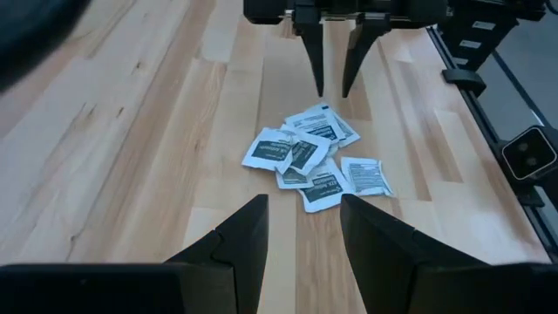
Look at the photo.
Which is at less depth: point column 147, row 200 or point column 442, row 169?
point column 147, row 200

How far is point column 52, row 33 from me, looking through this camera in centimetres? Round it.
35

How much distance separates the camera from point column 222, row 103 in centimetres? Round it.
31

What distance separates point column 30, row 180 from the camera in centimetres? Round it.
23

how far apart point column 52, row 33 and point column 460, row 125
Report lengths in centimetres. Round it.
52

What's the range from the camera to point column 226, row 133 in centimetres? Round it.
29

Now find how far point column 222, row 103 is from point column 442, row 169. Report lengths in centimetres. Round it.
25

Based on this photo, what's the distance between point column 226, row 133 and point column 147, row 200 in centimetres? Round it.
10

